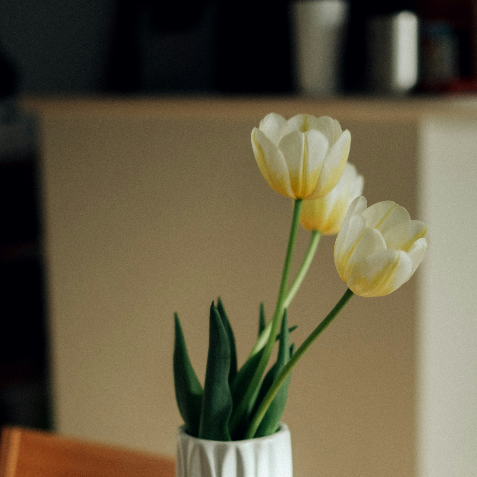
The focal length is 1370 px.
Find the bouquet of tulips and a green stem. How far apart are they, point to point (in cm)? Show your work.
Bouquet of tulips: at (357, 262), depth ≈ 100.5 cm
Green stem: at (273, 323), depth ≈ 105.7 cm
Difference across the image ≈ 7.6 cm
Depth difference = 105.7 - 100.5 = 5.2 cm
Distance = √(difference across the image² + depth difference²) = √(7.6² + 5.2²) = 9.2 cm
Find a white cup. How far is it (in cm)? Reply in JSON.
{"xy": [318, 43], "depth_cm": 182.5}
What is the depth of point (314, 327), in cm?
177.1
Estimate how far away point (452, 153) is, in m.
1.727
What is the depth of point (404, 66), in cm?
175.5
